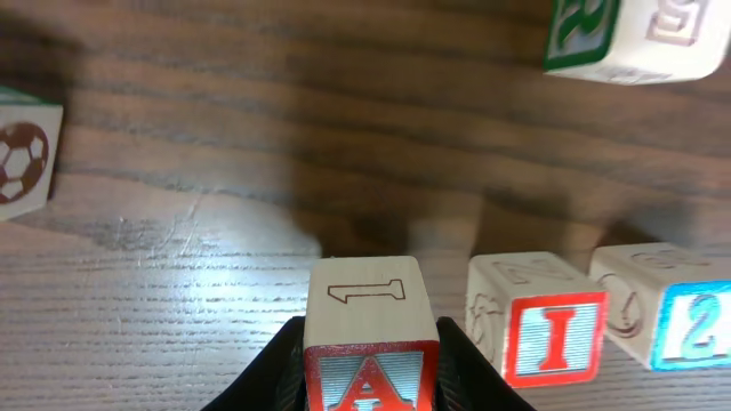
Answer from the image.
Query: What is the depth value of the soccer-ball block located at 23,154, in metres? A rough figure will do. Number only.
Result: 0.09
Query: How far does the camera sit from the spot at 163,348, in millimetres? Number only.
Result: 125
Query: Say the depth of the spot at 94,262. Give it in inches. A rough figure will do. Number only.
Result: 5
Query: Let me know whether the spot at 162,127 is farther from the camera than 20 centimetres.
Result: nope
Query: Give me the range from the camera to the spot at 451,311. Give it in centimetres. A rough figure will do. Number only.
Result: 13
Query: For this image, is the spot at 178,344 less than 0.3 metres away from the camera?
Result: yep
